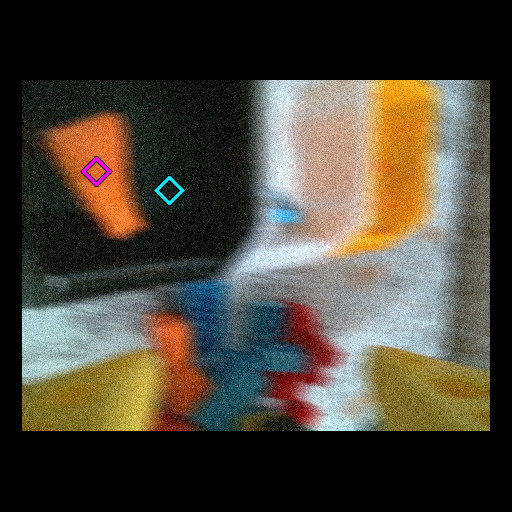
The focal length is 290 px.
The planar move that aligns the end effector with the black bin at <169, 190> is 7.0 cm left and 2.3 cm up.
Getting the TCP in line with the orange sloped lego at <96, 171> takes 9.2 cm left and 4.6 cm up.
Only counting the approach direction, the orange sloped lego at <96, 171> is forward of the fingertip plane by 9.1 cm.
